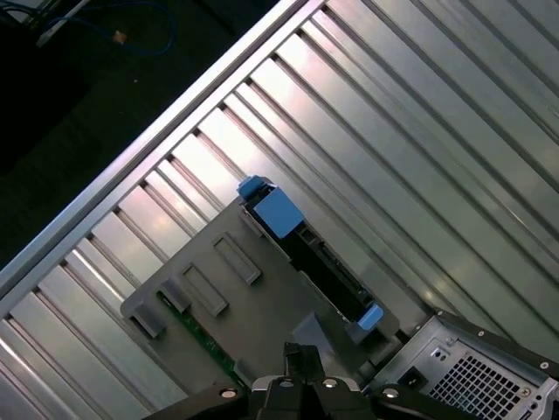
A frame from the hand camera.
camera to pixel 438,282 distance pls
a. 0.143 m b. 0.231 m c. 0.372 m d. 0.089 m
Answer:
c.
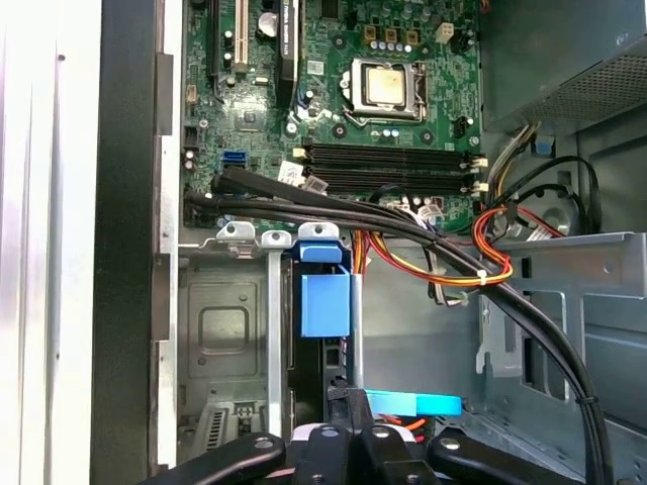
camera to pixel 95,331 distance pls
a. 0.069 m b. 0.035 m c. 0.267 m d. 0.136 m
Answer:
d.
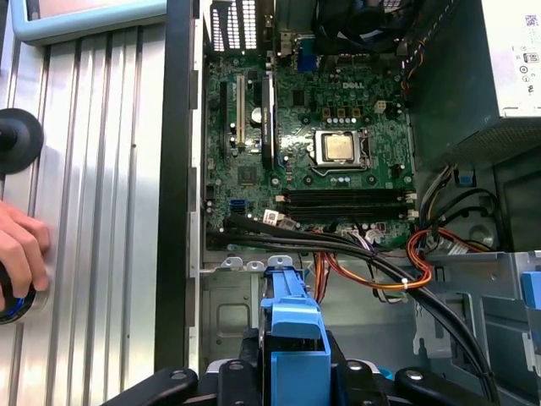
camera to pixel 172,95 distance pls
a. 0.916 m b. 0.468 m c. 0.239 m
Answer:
c.
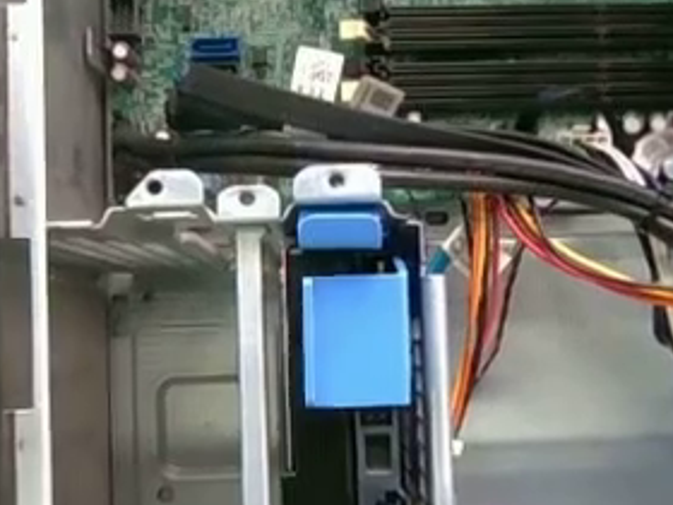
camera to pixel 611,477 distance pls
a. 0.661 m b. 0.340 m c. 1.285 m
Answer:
b.
